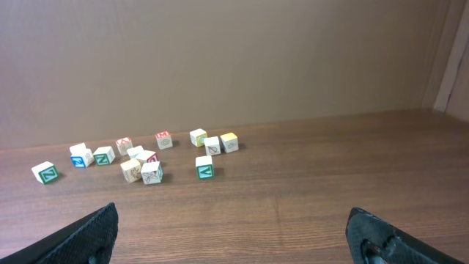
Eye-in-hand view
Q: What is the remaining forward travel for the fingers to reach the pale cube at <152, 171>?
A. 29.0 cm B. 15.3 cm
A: A
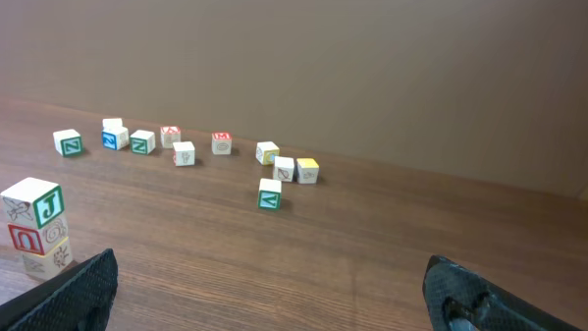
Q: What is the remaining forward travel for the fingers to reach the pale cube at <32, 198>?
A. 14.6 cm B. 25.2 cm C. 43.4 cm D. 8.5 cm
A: A
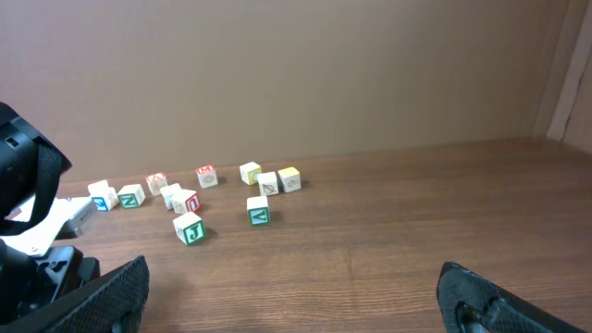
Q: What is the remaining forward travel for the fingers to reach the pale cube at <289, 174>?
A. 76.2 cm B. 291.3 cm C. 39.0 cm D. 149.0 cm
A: C
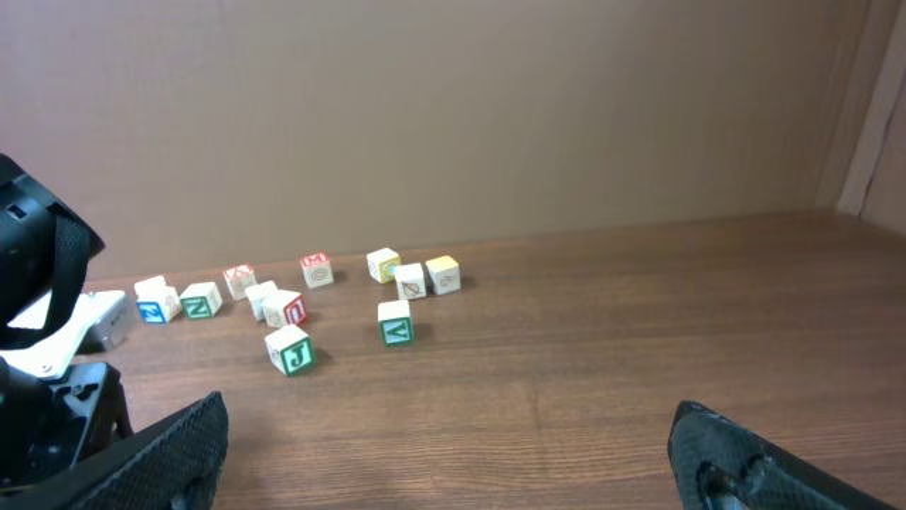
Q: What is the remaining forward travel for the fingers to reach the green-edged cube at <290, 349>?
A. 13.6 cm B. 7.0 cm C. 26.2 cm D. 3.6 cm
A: C
